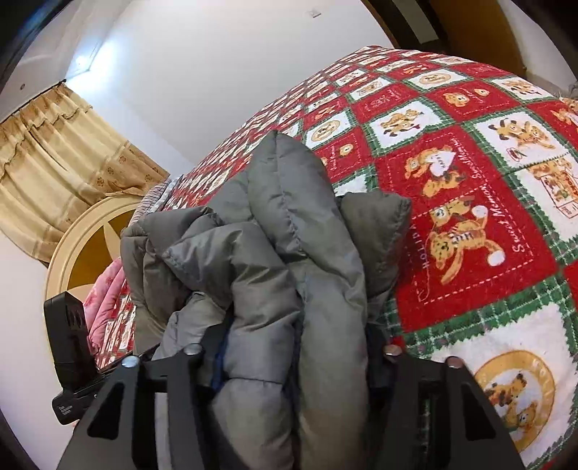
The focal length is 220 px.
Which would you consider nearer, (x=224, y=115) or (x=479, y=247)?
(x=479, y=247)

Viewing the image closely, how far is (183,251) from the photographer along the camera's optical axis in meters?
0.105

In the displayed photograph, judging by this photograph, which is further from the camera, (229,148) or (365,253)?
(229,148)

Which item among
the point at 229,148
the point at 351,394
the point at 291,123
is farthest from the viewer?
the point at 229,148

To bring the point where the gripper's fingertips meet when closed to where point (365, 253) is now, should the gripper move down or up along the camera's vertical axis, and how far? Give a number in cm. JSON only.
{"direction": "up", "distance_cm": 3.5}

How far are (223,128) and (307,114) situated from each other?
198.8cm

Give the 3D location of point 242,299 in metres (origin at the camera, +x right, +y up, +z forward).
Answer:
(-0.020, -0.021, 0.093)

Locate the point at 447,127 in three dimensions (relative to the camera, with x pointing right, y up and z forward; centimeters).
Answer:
(14.0, 11.0, 14.1)

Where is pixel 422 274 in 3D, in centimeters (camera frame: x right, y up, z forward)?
(7.0, -1.3, 10.3)

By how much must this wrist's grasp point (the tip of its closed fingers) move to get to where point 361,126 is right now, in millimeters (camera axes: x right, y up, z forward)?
(86, 187, 105)

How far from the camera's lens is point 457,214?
0.339 ft

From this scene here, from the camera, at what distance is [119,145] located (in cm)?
140.9

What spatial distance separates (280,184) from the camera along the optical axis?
119 millimetres

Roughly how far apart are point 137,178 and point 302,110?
1.722m

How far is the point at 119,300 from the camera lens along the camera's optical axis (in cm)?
69.5

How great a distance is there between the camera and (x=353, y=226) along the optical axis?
10.3 cm

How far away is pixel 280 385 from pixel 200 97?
242.2cm

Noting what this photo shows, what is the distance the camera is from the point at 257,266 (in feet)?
0.315

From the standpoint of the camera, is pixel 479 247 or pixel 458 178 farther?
pixel 458 178

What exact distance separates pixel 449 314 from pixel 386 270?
4.0cm

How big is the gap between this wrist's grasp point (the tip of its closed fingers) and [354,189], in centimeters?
11.3

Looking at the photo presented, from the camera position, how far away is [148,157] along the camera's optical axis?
5.495 ft

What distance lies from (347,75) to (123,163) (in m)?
1.923

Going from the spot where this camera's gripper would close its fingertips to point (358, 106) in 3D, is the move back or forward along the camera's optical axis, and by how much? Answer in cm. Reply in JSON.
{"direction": "forward", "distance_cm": 14.8}

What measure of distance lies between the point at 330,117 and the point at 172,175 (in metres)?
2.172

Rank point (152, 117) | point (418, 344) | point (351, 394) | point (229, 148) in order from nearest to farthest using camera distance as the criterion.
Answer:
point (351, 394)
point (418, 344)
point (229, 148)
point (152, 117)

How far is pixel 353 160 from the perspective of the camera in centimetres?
20.4
